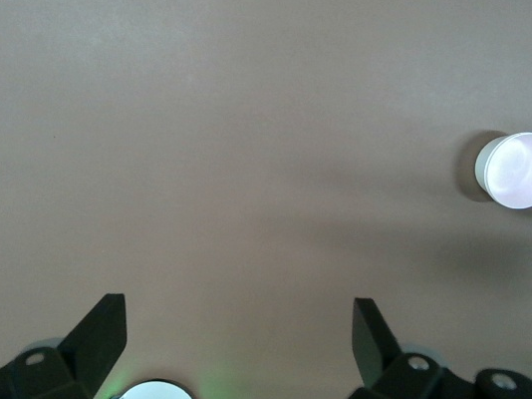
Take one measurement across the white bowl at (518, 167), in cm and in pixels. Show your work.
Actual size ~ 11.9 cm
Edge pixels: (518, 134), (518, 207)
Size in pixels = 207 - 134 = 73 px
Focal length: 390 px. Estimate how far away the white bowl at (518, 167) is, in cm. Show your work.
Distance = focal length * actual size / size in pixels = 390 * 11.9 / 73 = 63.6 cm
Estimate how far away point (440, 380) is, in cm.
10.1
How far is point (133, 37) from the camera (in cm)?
56.3
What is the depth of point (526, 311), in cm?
68.9
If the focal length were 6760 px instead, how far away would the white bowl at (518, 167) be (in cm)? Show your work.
Distance = focal length * actual size / size in pixels = 6760 * 11.9 / 73 = 1102.0 cm
